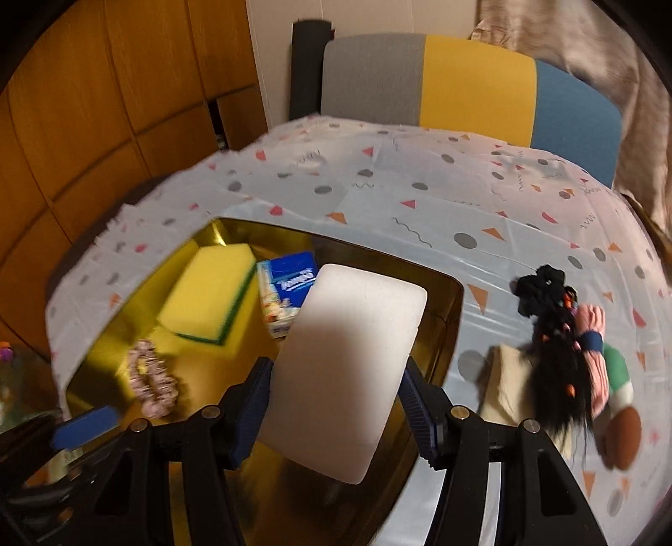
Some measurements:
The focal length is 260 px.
In this picture, how far from the camera is the spot at (142, 272)?
0.305 m
What's the as-the-crow-flies distance from the spot at (253, 498) to the spot at (153, 409)?
0.108 m
Can you tell how far the spot at (475, 359) is from the camera?
0.193 m
Between the spot at (323, 425) and the spot at (540, 251), how far is it?
0.363 m
From where this photo was taken, how far away is the spot at (153, 409)?
0.160 m
So how far away from us is the spot at (253, 498) in this picture?
0.135 m
